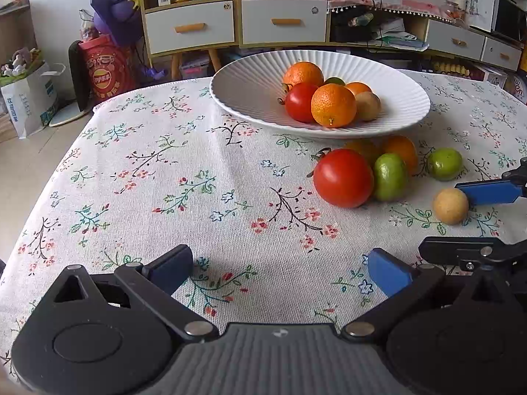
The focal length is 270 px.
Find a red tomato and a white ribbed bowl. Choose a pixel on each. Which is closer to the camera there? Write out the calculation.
Red tomato: at (342, 175), depth ≈ 15.9 cm
White ribbed bowl: at (246, 87), depth ≈ 25.3 cm
Depths: 15.9 < 25.3
Answer: red tomato
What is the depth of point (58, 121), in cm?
95.6
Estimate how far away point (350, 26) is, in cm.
98.8
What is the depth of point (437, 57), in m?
1.19
